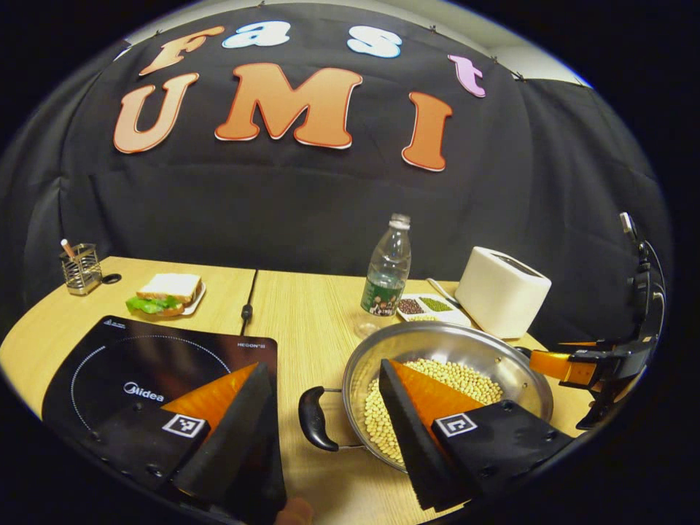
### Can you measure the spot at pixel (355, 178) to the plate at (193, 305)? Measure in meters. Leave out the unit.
0.501

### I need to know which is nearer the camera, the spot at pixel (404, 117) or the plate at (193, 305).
plate at (193, 305)

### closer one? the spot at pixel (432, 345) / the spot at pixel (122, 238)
spot at pixel (432, 345)

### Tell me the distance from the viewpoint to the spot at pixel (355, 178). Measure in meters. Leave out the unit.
0.567

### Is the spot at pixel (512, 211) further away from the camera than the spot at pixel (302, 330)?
Yes.

